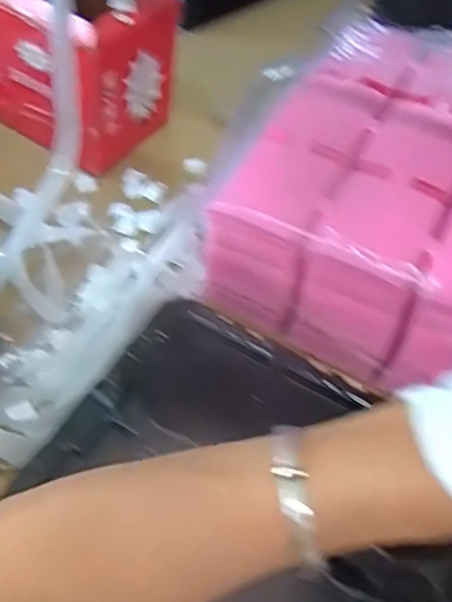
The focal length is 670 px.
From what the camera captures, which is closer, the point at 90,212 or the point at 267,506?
the point at 267,506

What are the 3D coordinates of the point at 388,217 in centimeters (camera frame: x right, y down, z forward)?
(11.5, -5.9, 48.4)

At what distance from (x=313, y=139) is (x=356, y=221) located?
0.291 ft

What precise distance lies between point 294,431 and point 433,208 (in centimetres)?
27.1

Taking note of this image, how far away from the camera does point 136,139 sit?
2.199ft

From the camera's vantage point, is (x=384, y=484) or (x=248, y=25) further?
(x=248, y=25)

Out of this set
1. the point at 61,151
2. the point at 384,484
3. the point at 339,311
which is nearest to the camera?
the point at 384,484

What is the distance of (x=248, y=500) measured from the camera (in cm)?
25.8

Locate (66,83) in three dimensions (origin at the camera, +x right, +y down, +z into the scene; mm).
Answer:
(-124, -169, 514)

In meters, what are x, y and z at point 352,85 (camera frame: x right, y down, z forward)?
(0.105, -0.180, 0.566)

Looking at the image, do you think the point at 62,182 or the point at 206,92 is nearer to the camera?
the point at 62,182

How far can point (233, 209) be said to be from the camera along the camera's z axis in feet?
1.577

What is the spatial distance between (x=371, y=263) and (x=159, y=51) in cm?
31.3

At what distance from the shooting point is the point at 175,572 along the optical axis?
26.0 centimetres

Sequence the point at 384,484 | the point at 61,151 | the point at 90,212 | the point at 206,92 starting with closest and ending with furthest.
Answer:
the point at 384,484
the point at 61,151
the point at 90,212
the point at 206,92

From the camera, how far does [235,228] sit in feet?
1.593

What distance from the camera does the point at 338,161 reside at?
0.517 m

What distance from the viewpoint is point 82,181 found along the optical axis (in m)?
0.643

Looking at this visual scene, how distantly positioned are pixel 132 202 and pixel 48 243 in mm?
120

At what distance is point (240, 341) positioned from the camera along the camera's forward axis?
1.640 ft

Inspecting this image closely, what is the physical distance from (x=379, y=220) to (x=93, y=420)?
9.71 inches

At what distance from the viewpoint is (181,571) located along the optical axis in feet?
0.853

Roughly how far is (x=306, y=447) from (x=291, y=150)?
311mm
